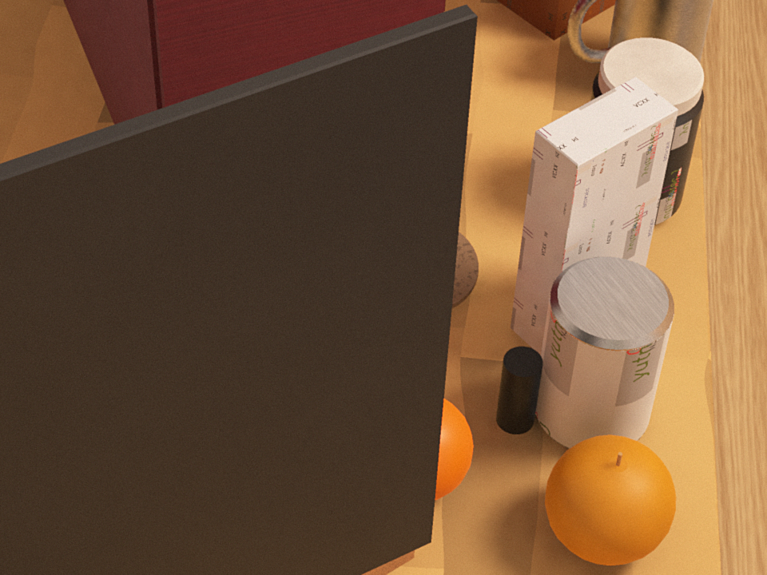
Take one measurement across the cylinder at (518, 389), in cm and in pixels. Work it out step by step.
Actual size: about 2.4 cm
Edge pixels: (500, 387), (538, 393)
Size in pixels = sqrt((538 - 500)^2 + (393 - 387)^2) = 38 px
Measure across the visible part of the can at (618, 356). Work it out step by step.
Actual size: about 7.1 cm
Edge pixels: (543, 345), (661, 363)
Size in pixels = sqrt((661 - 543)^2 + (363 - 345)^2) = 119 px
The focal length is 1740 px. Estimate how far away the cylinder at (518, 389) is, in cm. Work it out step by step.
Distance from the camera = focal length * actual size / size in pixels = 1740 * 2.4 / 38 = 109.9 cm
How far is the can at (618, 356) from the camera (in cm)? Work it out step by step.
Distance from the camera = focal length * actual size / size in pixels = 1740 * 7.1 / 119 = 103.8 cm
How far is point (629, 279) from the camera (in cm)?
104.2
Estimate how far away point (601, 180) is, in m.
1.035
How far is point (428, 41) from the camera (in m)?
0.648
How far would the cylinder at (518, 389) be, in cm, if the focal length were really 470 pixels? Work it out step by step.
Distance from the camera = focal length * actual size / size in pixels = 470 * 2.4 / 38 = 29.7 cm
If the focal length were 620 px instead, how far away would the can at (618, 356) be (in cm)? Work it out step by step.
Distance from the camera = focal length * actual size / size in pixels = 620 * 7.1 / 119 = 37.0 cm
